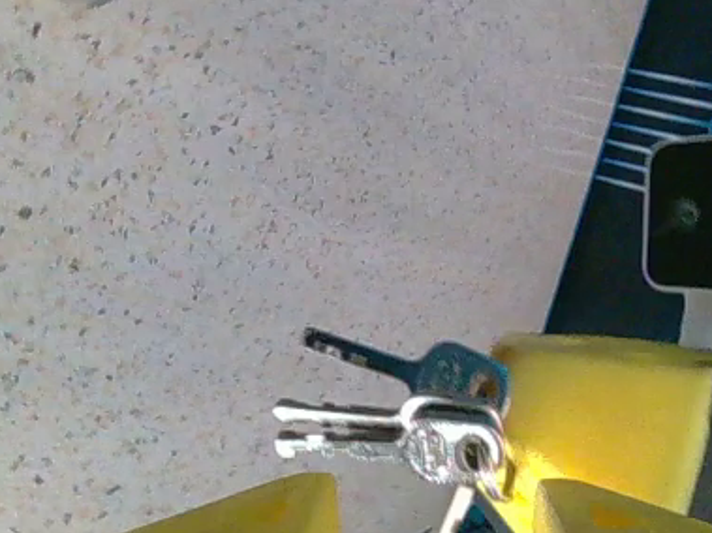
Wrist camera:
the key near <387, 426> depth: 12 cm
measured depth of the surface at <365, 430>: 12 cm
the key near <387, 426>–the surface at <619, 288> distance: 61 cm
the surface at <316, 100> → the surface at <132, 432> length: 14 cm
the surface at <132, 432>/the surface at <587, 124> farther from lens: The surface at <587, 124>
the surface at <316, 100> depth (from camera): 29 cm
